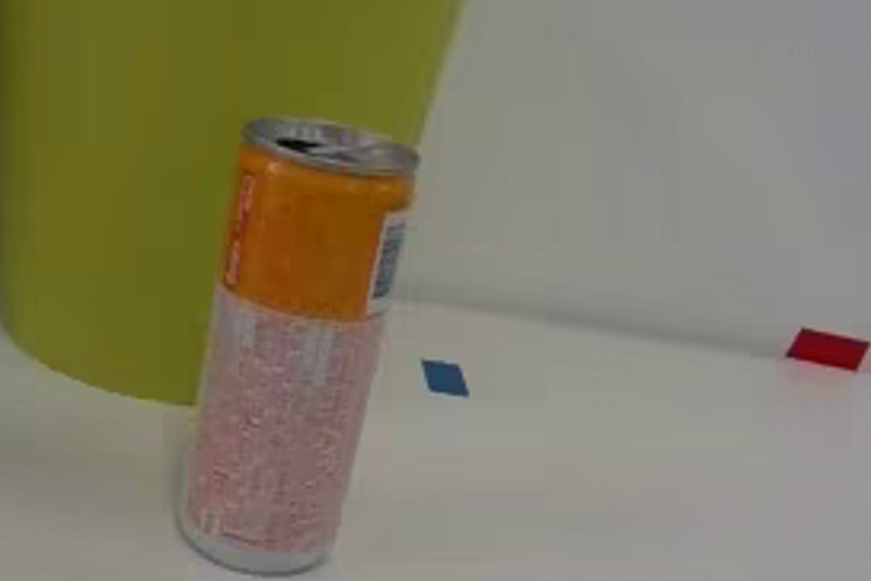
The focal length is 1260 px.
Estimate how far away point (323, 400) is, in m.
0.371
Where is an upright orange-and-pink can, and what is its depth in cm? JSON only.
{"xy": [295, 352], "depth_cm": 36.2}
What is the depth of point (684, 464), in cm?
54.2
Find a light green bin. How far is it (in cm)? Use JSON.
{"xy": [212, 36], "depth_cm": 43.0}
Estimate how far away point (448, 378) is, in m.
0.584
